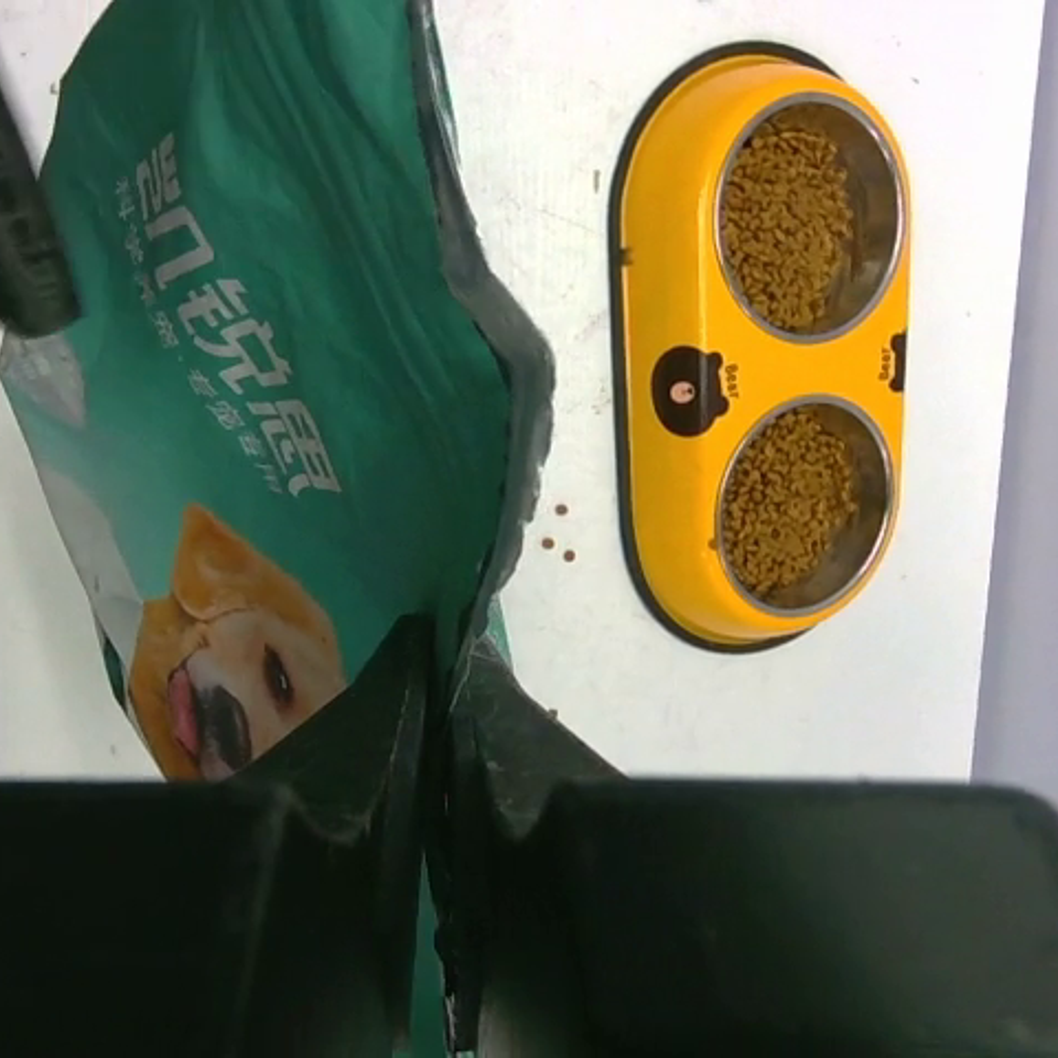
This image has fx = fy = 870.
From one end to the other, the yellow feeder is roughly 37 centimeters.
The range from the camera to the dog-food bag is 15 centimeters.
